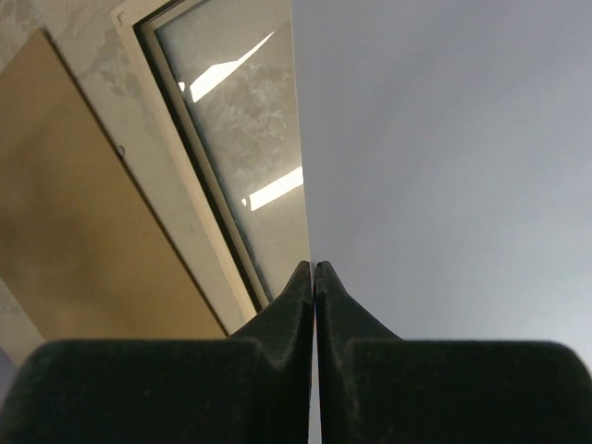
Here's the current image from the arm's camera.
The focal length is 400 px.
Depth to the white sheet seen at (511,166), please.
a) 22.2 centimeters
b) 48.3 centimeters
a
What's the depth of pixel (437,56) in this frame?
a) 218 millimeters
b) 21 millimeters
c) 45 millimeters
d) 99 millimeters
a
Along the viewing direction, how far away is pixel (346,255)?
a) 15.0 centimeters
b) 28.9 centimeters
b
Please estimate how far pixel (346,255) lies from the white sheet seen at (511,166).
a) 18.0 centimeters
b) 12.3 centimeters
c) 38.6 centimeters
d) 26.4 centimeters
b
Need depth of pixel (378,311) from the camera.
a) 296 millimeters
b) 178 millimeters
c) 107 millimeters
a
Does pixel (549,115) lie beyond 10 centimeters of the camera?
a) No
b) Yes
b
